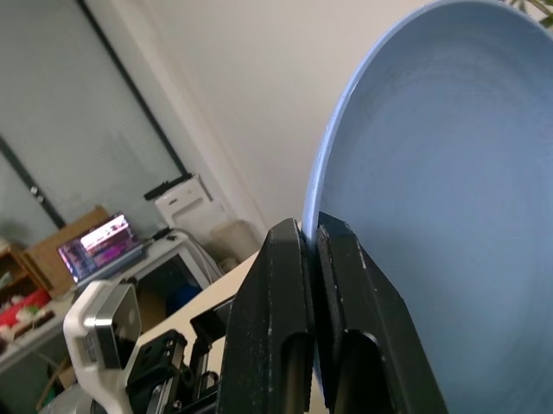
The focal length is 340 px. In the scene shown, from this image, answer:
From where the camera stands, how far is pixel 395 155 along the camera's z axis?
12.9 cm

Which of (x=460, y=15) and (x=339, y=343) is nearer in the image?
(x=339, y=343)

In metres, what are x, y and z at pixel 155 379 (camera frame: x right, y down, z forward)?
(-0.073, 0.108, 0.211)

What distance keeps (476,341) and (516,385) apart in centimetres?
2.5

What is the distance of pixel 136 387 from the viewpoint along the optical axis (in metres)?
0.209

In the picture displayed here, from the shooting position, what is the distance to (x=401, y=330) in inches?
2.45

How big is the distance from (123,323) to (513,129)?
232 millimetres

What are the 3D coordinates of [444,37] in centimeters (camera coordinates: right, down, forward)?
(6.4, -6.3, 12.5)

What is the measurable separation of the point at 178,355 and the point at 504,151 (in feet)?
0.735

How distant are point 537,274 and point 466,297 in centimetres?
4.6

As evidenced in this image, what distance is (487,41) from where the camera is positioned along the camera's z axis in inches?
5.40

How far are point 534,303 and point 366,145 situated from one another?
114mm

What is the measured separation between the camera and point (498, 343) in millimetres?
147

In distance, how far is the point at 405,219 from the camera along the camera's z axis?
131mm

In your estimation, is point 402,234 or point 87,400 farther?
point 87,400

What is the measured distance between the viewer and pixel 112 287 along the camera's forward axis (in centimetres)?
21.7

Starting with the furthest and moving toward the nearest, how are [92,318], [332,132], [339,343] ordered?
1. [92,318]
2. [332,132]
3. [339,343]

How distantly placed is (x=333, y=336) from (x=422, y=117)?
0.103m

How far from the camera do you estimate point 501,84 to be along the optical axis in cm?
14.9

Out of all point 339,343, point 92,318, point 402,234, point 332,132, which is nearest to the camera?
point 339,343

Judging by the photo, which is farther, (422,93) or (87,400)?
(87,400)

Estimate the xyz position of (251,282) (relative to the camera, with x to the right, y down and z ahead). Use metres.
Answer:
(-0.004, 0.016, 0.071)

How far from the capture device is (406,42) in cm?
11.3
